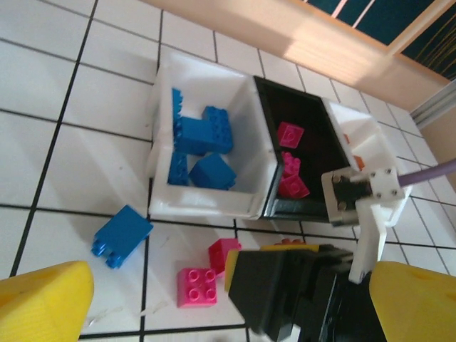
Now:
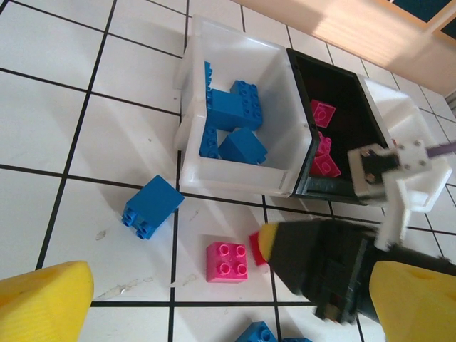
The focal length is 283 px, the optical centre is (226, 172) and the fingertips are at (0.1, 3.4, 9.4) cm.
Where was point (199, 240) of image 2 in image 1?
[169, 266]
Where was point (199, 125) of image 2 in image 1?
[166, 156]
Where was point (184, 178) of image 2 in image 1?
[154, 206]
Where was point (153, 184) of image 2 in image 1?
[122, 214]
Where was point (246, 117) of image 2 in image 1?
[216, 142]
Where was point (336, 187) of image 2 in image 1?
[305, 208]
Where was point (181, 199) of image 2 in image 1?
[150, 227]
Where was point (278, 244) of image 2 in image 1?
[239, 276]
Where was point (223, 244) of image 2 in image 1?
[192, 269]
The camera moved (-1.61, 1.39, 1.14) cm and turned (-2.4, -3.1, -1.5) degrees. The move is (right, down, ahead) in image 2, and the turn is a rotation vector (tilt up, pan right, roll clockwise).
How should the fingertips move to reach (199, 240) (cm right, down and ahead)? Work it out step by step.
In image 1: (169, 266)
Lens distortion: small
Without the rotation = (169, 266) rotated by (2.4, 3.1, 1.5) degrees = (183, 251)
Parallax in x = 183 − 199 = -16 px
Pixels from centre = 183 − 226 = -43 px
Depth = (focal length × move right − pixels from centre × move ahead) / parallax = (283 × (-1.61) − (-43) × 1.14) / (-16) = (-455.63 − (-49.02)) / (-16) = -406.61 / (-16) = 25.4 cm
Right of the camera = (x − centre x) × depth / focal length = (199 − 226) × 25.4 / 283 = -2.4 cm
Down from the camera = (y − centre y) × depth / focal length = (240 − 172) × 25.4 / 283 = 6.1 cm
From the fingertips = (right, down, depth) − fingertips = (-2.4, 6.1, 25.4) − (0.1, 3.4, 9.4) = (-2.5, 2.7, 16.0) cm
Is that point where the fingertips would close? no
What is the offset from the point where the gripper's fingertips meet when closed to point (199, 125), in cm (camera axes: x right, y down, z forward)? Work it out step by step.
In image 1: (166, 156)
Lens distortion: small
Without the rotation = (166, 156) rotated by (2.4, 3.1, 1.5) degrees = (182, 143)
Parallax in y = 143 − 125 = 18 px
Pixels from centre = 143 − 172 = -29 px
Depth = (focal length × move down − pixels from centre × move ahead) / parallax = (283 × 1.39 − (-29) × 1.14) / 18 = (393.37 − (-33.06)) / 18 = 426.43 / 18 = 23.7 cm
Right of the camera = (x − centre x) × depth / focal length = (199 − 226) × 23.7 / 283 = -2.3 cm
Down from the camera = (y − centre y) × depth / focal length = (125 − 172) × 23.7 / 283 = -3.9 cm
From the fingertips = (right, down, depth) − fingertips = (-2.3, -3.9, 23.7) − (0.1, 3.4, 9.4) = (-2.4, -7.3, 14.3) cm
Is that point where the fingertips would close? no
